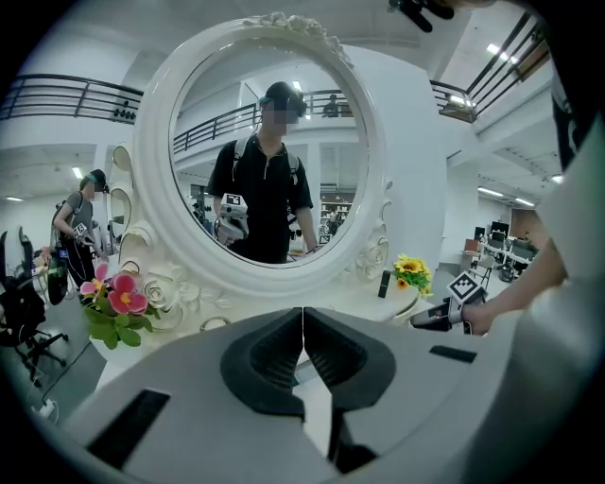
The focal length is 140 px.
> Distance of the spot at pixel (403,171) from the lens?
50.6 cm
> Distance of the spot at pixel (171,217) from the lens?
15.6 cm
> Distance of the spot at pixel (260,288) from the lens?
24.2 cm
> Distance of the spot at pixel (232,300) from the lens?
23.4 cm
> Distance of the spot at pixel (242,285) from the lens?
22.4 cm
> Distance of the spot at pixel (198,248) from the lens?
18.2 cm
